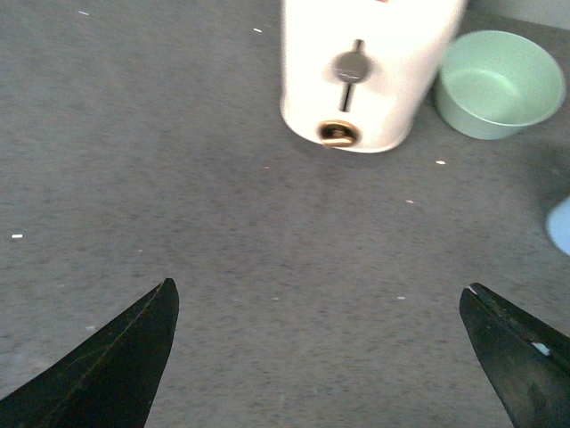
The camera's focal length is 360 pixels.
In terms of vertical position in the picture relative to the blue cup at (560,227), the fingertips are further down.
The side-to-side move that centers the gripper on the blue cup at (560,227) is 24.4 cm right.
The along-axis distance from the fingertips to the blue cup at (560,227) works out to 19.7 cm.
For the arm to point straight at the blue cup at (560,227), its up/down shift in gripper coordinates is 9.8 cm down.
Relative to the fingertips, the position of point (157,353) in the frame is lower.
